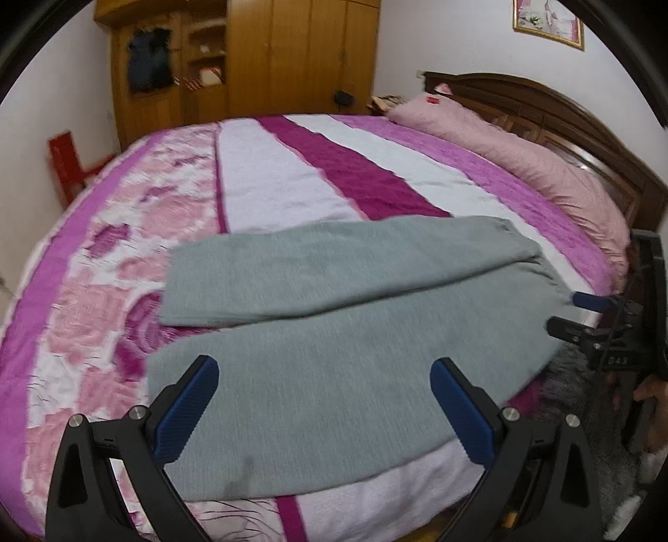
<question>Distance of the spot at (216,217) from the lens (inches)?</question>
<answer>14.1 inches.</answer>
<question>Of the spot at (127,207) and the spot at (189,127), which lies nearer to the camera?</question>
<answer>The spot at (127,207).</answer>
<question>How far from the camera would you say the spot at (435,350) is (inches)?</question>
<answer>8.6 inches.</answer>
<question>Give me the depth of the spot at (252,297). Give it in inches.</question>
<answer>9.9 inches.</answer>
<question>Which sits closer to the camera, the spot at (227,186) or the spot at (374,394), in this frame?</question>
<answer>The spot at (374,394).</answer>
